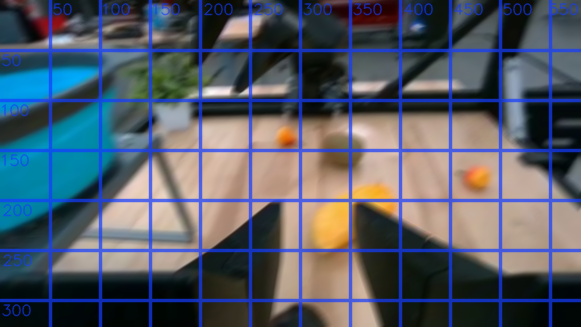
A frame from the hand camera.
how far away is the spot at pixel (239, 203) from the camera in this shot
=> Somewhere near 43 cm.
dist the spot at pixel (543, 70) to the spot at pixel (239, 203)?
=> About 340 cm, straight-line.
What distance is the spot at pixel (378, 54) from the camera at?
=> 377 cm from the camera.
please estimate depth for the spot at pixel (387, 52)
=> Roughly 381 cm from the viewpoint.
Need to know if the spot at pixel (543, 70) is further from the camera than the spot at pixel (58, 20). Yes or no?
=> Yes
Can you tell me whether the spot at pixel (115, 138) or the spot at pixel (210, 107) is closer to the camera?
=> The nearer one is the spot at pixel (115, 138).
